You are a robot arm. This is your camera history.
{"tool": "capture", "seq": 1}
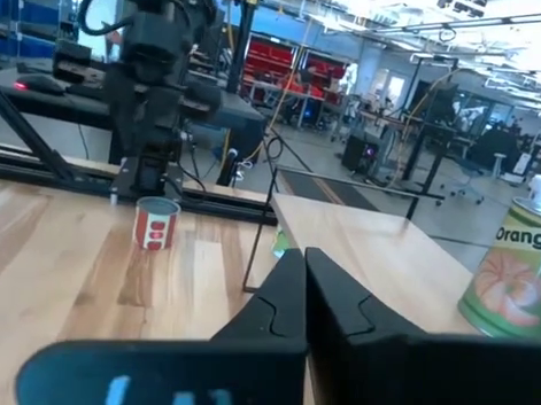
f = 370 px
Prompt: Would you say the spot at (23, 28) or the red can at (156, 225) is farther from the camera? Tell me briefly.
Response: That's the spot at (23, 28).

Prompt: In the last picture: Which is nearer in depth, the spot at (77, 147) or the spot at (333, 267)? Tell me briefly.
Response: Pretty sure it's the spot at (333, 267).

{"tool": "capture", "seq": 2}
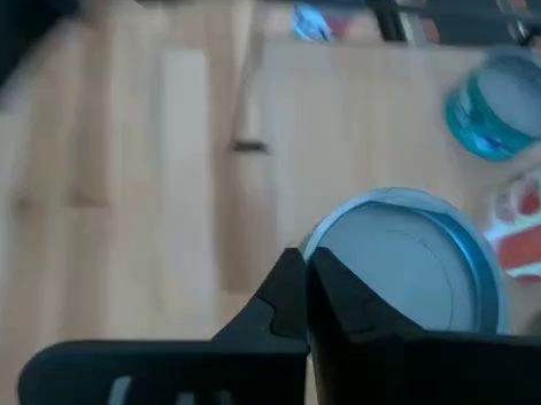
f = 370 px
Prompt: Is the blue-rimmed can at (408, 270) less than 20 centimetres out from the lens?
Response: yes

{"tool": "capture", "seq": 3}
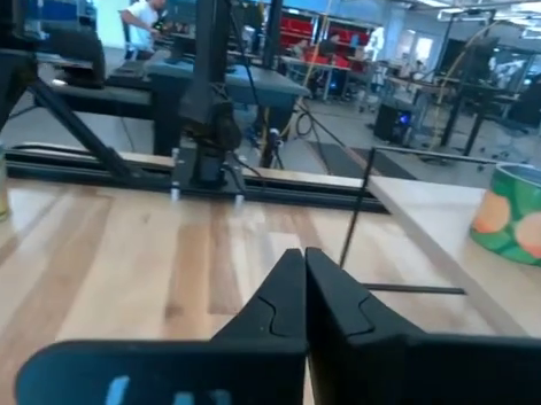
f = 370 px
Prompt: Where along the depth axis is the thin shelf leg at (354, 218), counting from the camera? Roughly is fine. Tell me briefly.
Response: It's roughly 43 centimetres from the lens.

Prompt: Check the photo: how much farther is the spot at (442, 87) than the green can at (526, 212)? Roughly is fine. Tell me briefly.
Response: My estimate is 399 centimetres.

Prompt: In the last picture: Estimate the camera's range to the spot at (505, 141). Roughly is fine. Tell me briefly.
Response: Looks like 427 centimetres.

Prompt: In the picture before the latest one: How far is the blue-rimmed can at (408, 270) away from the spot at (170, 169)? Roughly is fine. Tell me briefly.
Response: I'd say 29 centimetres.

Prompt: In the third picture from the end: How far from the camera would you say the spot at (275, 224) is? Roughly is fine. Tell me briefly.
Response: It's roughly 75 centimetres from the lens.

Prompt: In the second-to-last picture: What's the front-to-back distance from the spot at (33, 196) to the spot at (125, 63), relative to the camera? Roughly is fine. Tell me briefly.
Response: 7 centimetres.

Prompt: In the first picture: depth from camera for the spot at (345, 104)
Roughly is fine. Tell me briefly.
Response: The camera is 506 centimetres from the spot at (345, 104).

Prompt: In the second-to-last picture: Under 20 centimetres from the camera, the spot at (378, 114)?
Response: no

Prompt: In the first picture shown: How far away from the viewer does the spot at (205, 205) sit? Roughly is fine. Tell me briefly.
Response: The spot at (205, 205) sits about 72 centimetres away.

